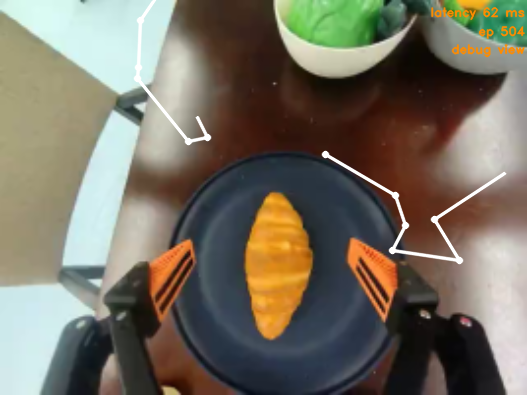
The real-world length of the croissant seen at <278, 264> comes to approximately 14cm.
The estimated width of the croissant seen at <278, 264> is 7cm.
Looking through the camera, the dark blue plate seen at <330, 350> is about 20cm away.
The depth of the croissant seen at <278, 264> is 18cm.
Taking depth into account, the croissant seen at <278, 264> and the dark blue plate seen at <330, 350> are 11cm apart.
